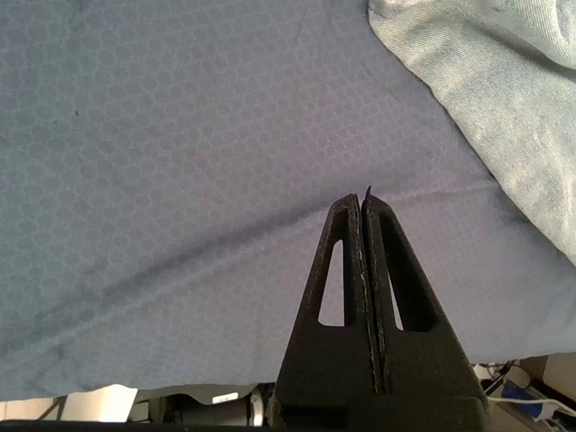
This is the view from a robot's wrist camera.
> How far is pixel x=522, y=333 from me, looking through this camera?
Close to 40.3 centimeters.
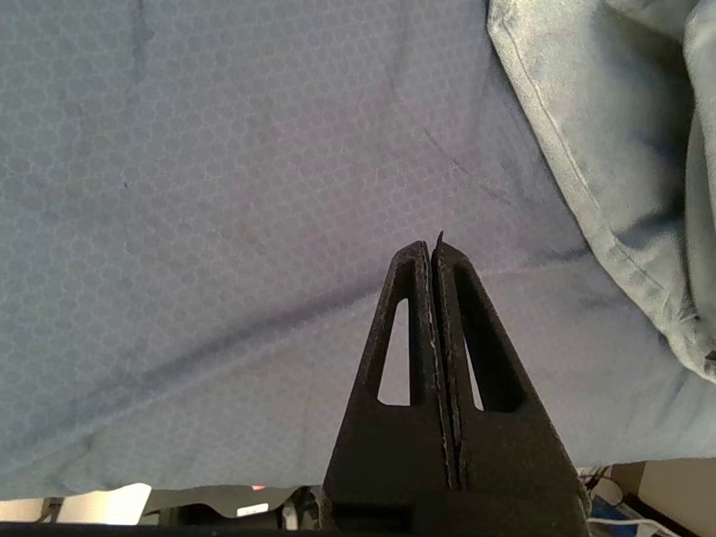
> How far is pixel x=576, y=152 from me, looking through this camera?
Close to 33.3 centimeters.
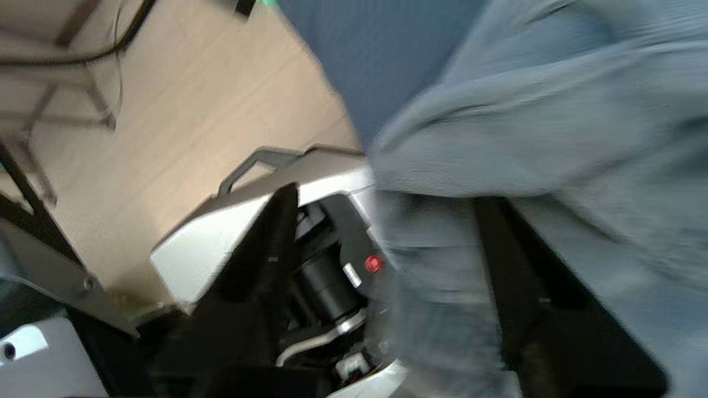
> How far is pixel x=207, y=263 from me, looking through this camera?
Close to 70.5 centimeters.
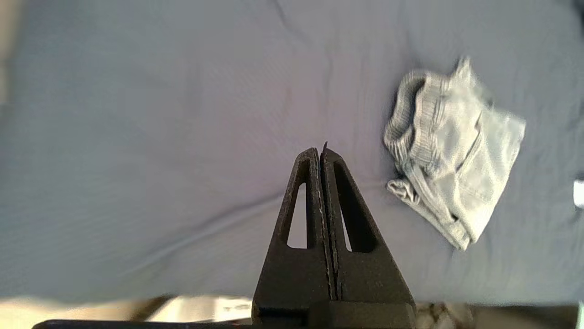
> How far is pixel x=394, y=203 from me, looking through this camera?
Close to 49.2 centimeters.
